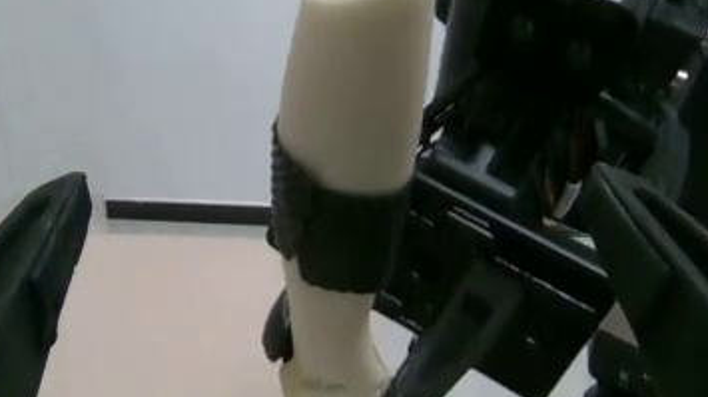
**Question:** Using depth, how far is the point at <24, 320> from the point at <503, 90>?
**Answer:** About 18 cm.

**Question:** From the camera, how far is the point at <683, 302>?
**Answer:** About 10 cm.

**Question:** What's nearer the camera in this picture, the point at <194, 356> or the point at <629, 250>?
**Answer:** The point at <629, 250>.

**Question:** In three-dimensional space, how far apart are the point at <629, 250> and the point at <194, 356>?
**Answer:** About 67 cm.

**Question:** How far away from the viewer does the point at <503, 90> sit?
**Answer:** About 23 cm.

